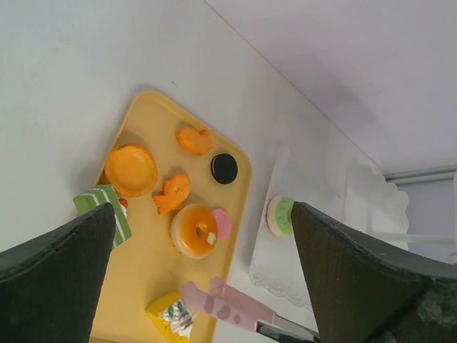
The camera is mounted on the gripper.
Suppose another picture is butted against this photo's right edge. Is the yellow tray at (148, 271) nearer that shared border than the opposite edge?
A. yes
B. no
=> B
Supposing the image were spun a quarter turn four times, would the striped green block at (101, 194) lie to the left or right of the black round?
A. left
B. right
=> A
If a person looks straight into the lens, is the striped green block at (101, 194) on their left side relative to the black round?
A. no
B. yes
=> A
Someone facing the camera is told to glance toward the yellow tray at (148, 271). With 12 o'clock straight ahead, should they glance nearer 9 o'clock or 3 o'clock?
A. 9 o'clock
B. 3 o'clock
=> B
